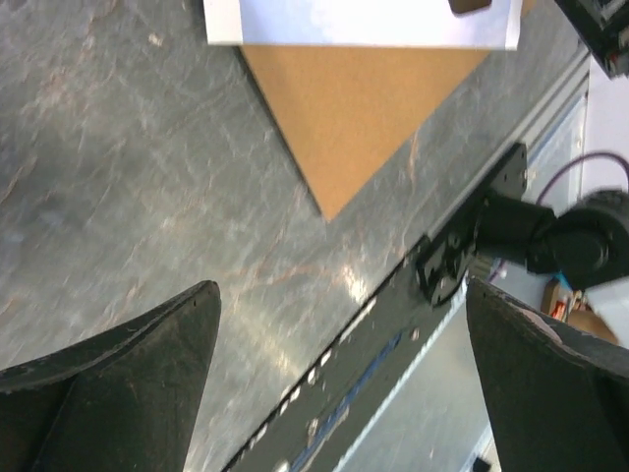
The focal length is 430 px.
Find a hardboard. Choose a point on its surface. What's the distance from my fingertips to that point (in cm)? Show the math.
Where the fingertips would meet: pixel (341, 290), depth: about 14.9 cm
Hardboard: pixel (353, 97), depth: about 25.5 cm
Forward = object depth - fingertip depth = 25.5 - 14.9 = 10.6 cm
Right of the fingertips: about 0.6 cm
Down from the fingertips: about -10.2 cm
Straight-line distance = sqrt(forward^2 + right^2 + down^2) = sqrt(10.6^2 + 0.6^2 + (-10.2)^2) = 14.7 cm
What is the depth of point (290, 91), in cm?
22.1
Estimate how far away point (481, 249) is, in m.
0.413
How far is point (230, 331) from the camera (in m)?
0.243
